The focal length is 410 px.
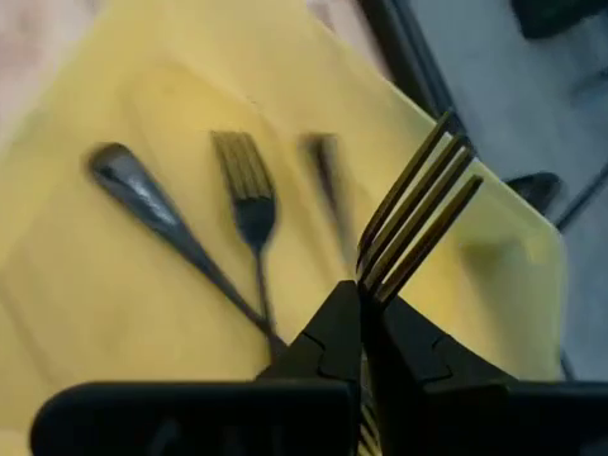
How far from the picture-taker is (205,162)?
19.8 cm

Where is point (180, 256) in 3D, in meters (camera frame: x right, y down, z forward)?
(-0.054, 0.013, 0.183)

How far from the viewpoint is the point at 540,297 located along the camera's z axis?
0.750 feet

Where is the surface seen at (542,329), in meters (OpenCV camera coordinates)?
(0.137, 0.059, 0.227)

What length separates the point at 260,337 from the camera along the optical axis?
7.62 inches

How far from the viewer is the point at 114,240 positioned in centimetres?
17.1

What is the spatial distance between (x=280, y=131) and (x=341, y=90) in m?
0.058

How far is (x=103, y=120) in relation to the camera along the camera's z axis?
0.178 meters

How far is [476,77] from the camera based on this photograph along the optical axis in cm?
187.3

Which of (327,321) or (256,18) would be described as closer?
(327,321)

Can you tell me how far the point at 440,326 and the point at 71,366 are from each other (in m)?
0.198

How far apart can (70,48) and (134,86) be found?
1.10 inches

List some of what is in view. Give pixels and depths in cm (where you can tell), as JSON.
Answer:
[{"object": "yellow bin", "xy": [51, 265], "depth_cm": 15.8}, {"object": "dark fork", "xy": [419, 217]}]

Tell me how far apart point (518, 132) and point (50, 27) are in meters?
2.193

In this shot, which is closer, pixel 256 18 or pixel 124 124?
pixel 124 124

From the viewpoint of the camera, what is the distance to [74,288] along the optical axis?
0.160m

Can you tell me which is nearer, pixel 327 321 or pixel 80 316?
pixel 327 321

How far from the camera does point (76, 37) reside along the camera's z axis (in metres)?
0.179
